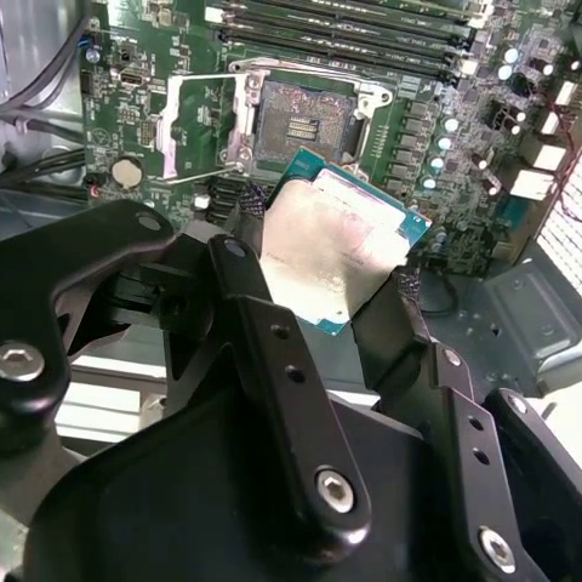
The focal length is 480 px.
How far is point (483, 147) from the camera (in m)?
0.317
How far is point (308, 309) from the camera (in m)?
0.151
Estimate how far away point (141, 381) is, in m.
0.238
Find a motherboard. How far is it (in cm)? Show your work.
Position in the image: (412, 93)
Opposite edges: (87, 137), (557, 137)
Size in pixels = 557 - 87 = 470 px
Physical size ~ 30.1 cm
Distance from the camera = focal length * physical size / size in pixels = 480 * 30.1 / 470 = 30.7 cm
